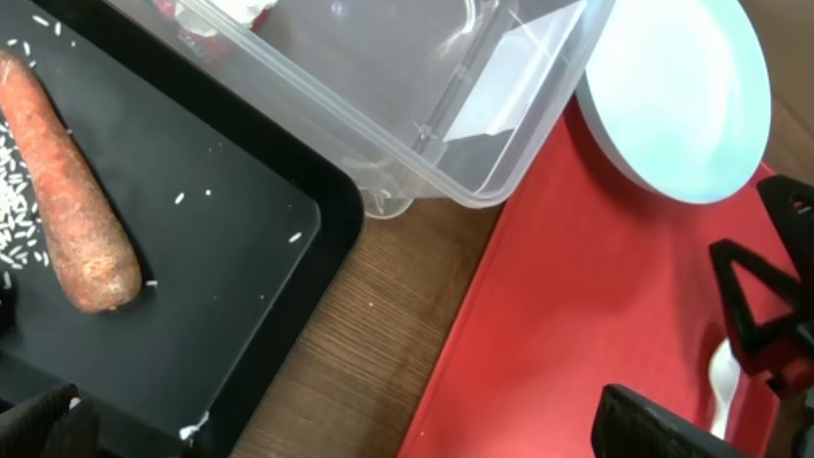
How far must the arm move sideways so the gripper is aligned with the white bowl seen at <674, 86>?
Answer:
247mm to the right
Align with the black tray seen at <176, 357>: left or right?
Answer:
Left
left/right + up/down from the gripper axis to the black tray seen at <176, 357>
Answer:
86mm to the left, then 108mm down
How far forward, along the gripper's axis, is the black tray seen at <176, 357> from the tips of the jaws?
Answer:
Approximately 143mm
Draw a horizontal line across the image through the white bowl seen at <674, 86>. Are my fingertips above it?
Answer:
No
